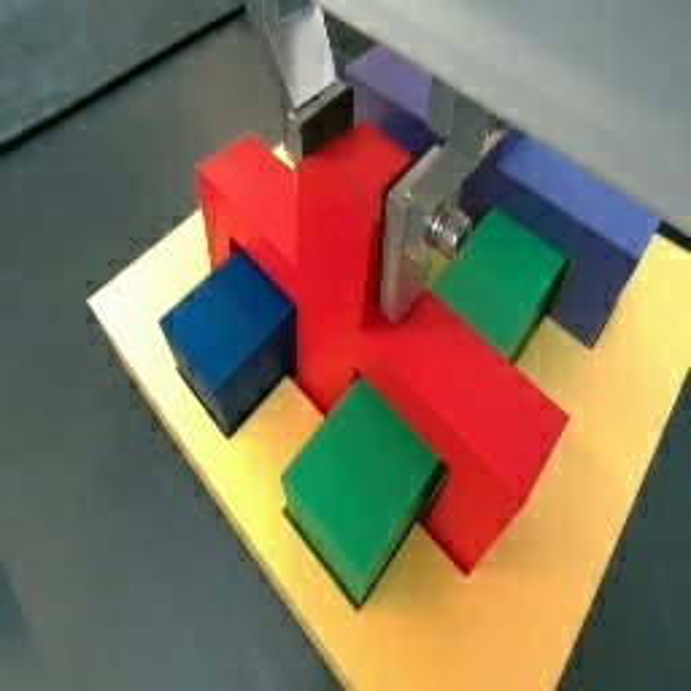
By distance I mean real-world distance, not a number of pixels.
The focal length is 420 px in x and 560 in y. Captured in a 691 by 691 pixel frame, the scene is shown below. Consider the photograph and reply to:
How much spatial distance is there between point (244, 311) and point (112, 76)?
0.330 meters

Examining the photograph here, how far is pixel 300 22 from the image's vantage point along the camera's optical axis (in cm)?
12.5

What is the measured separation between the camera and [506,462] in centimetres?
13.0

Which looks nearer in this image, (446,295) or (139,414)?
(446,295)

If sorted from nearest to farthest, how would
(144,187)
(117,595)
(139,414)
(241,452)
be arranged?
(241,452) → (117,595) → (139,414) → (144,187)

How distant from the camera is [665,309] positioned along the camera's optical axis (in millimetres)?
203

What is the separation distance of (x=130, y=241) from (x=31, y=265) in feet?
0.228

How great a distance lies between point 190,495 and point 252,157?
0.438ft

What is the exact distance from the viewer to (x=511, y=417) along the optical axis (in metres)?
0.138

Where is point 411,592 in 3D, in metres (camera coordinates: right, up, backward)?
(0.026, -0.066, -0.149)

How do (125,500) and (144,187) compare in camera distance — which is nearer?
(125,500)

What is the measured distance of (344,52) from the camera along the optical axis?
1.344 ft

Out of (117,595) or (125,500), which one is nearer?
(117,595)

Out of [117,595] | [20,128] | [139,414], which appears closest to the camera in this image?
[117,595]

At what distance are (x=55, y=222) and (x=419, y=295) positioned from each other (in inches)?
11.81

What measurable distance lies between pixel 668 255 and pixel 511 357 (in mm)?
111

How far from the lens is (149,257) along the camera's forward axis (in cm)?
22.2

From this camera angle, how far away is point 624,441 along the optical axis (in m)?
0.174

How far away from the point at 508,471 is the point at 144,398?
8.06 inches

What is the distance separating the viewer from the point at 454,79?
2.86 inches

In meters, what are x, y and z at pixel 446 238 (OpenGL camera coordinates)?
(0.031, 0.023, -0.122)

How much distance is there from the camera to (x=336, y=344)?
6.42 inches

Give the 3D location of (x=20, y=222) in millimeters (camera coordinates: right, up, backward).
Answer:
(-241, 70, -316)
